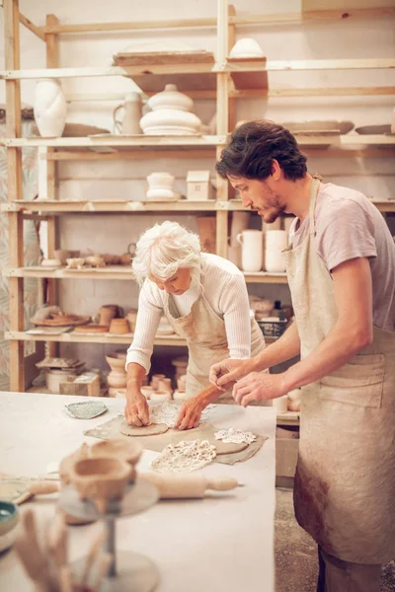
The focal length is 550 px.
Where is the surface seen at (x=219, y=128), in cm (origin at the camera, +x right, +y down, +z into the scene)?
(14, -107, 351)

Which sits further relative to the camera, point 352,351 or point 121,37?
point 121,37

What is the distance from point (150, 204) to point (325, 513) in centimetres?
234

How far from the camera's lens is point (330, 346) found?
157 centimetres

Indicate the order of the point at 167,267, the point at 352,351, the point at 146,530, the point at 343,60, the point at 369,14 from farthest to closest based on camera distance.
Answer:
the point at 369,14 > the point at 343,60 > the point at 167,267 > the point at 352,351 > the point at 146,530

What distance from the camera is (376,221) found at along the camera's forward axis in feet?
5.34

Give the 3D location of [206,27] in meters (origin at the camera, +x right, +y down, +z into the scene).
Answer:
(0.07, -2.00, 4.08)

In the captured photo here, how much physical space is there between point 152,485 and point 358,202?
1025 mm

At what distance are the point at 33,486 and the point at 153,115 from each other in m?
2.75

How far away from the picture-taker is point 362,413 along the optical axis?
66.3 inches

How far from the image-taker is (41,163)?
4363 mm

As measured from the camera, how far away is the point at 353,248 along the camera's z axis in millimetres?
1512

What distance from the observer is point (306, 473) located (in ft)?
6.04

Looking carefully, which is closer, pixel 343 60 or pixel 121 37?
pixel 343 60

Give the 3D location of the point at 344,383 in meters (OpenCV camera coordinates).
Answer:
(0.45, 0.27, 1.70)

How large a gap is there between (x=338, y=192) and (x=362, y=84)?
2711 mm

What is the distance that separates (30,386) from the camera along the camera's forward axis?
4219 mm

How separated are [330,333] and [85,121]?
332cm

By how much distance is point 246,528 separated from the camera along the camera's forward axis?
1258 millimetres

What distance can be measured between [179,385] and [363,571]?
2.06m

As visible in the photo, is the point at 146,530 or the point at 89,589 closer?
the point at 89,589

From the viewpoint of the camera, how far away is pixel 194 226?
13.8 ft

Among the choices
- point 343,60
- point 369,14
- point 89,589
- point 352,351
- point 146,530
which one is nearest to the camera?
point 89,589
